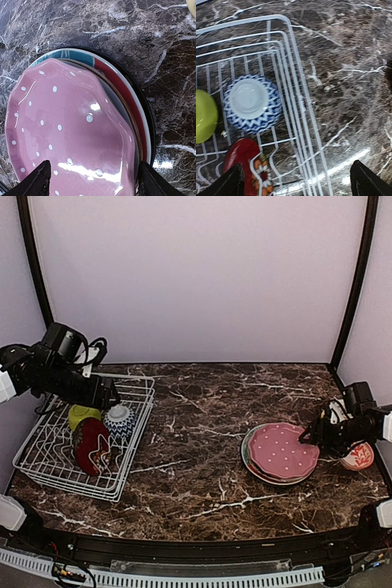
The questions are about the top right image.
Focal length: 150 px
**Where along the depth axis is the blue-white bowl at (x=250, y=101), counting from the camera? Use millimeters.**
233 millimeters

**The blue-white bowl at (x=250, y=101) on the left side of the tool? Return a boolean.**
true

